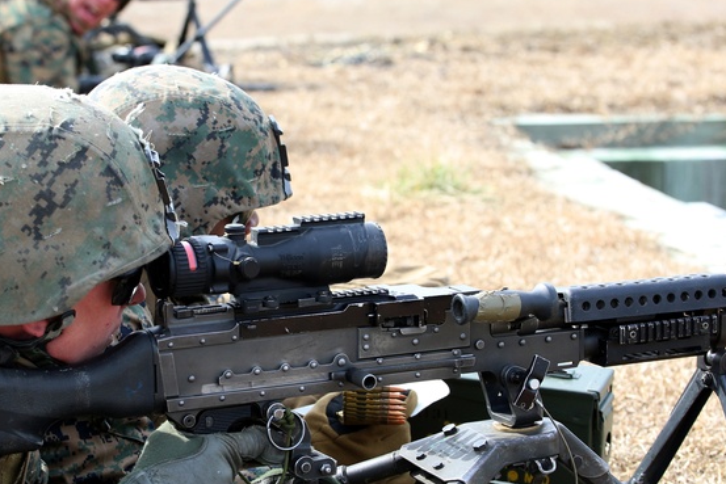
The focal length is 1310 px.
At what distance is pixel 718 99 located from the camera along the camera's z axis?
11985mm

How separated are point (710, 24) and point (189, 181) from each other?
502 inches

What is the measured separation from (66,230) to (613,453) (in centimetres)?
282

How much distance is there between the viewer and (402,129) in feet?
36.3

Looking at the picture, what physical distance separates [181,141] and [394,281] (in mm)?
1413

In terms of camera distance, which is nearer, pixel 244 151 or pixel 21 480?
pixel 21 480

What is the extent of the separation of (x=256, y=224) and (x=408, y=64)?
9306mm

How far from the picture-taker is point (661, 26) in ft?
52.1

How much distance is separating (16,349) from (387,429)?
1.68m

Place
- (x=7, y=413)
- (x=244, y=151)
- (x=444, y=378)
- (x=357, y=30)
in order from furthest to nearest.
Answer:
(x=357, y=30) > (x=244, y=151) > (x=444, y=378) > (x=7, y=413)

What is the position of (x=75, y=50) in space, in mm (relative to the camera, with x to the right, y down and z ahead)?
(-2214, -1480, 9981)

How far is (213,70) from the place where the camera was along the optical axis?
36.2 ft

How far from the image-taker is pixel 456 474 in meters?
3.63

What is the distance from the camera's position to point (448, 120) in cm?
1139

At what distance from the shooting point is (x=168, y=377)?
3.25 metres

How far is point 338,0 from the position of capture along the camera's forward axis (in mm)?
20735

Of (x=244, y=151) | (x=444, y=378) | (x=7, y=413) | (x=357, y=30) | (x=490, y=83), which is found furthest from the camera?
(x=357, y=30)

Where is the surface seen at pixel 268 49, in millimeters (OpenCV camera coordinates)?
(-1099, -2241, 15209)

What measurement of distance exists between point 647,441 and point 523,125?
610cm

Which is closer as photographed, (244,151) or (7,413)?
(7,413)

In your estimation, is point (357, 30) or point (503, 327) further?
point (357, 30)

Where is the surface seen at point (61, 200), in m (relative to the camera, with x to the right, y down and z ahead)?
(-0.68, -0.09, 2.90)

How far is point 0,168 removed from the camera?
2835 mm
